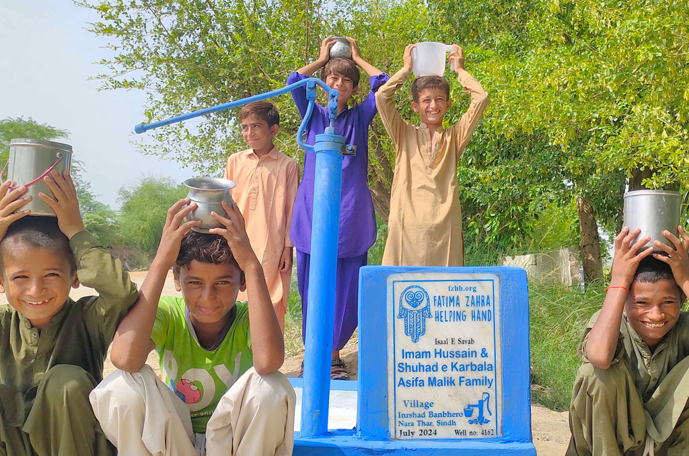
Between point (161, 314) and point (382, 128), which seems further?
point (382, 128)

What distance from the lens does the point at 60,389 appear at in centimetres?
206

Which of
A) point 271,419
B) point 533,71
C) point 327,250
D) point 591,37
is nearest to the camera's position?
point 271,419

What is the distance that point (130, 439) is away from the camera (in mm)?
2025

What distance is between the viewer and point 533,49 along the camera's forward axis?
564 centimetres

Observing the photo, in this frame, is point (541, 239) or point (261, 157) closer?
point (261, 157)

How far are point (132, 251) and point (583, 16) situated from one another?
60.6ft

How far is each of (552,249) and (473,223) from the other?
7.56 feet

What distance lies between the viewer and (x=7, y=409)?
83.6 inches

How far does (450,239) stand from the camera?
351 centimetres

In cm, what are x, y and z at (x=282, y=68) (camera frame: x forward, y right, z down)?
(689, -66, -170)

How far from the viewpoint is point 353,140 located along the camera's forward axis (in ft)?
12.6

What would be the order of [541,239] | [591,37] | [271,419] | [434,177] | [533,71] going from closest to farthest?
[271,419], [434,177], [533,71], [591,37], [541,239]

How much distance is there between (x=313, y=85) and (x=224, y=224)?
0.84 m

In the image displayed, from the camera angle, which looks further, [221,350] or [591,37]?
[591,37]

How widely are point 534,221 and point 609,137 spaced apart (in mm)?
1938

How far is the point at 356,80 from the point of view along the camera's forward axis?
3834mm

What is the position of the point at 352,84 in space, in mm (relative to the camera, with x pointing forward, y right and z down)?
(3809, 46, -848)

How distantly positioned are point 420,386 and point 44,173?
4.99 ft

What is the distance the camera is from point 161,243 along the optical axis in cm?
231

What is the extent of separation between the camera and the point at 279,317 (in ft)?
13.3

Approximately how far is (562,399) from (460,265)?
5.36 feet

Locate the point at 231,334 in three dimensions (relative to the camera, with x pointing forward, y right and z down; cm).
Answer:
(243, -43, 40)
